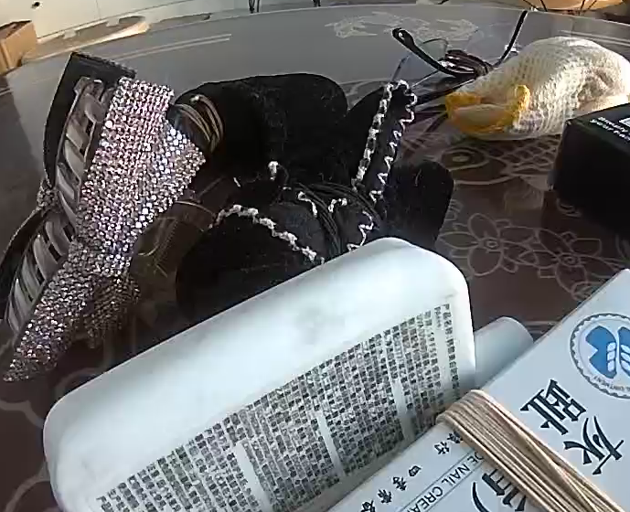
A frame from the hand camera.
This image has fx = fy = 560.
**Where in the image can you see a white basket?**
not in view

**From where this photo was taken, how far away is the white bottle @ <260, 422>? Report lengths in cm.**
9.5

